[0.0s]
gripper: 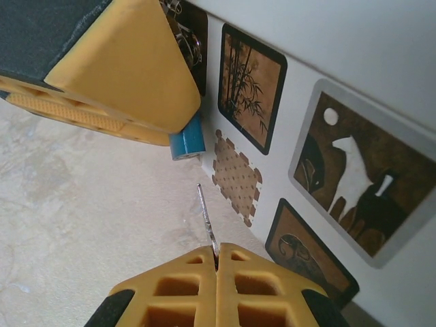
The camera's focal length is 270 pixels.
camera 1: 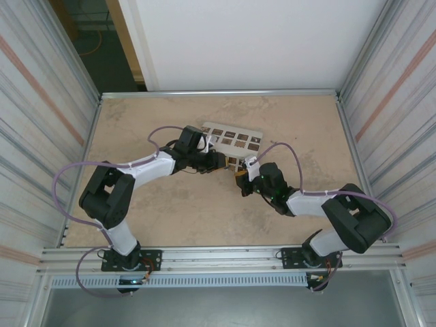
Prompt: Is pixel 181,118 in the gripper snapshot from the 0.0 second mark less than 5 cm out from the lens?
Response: no

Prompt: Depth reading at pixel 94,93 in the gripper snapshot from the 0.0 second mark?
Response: around 6.5 cm

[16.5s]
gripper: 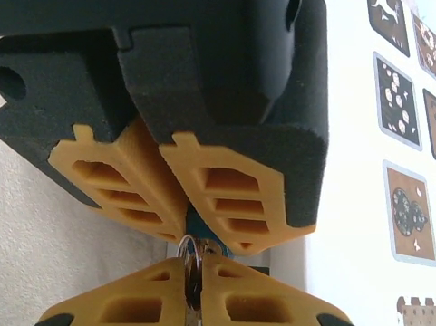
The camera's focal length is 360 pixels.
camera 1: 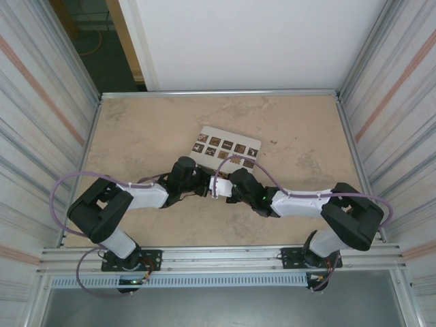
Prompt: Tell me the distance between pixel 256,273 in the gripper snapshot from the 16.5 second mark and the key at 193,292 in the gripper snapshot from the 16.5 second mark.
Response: around 1.5 cm

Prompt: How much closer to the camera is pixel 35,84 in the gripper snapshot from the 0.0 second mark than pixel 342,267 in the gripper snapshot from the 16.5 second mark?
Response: 5.9 cm

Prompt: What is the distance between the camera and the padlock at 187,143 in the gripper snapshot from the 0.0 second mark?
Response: around 9.6 cm

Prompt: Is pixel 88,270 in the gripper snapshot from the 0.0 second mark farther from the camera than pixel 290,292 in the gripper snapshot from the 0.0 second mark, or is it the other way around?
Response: pixel 88,270 in the gripper snapshot from the 0.0 second mark

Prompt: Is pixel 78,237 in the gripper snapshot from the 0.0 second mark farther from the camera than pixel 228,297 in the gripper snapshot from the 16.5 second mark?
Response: yes

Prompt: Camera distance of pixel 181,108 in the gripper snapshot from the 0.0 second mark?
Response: around 8.7 cm

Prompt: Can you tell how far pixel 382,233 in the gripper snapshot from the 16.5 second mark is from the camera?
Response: around 13.9 cm

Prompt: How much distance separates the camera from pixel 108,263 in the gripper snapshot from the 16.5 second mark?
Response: around 15.2 cm

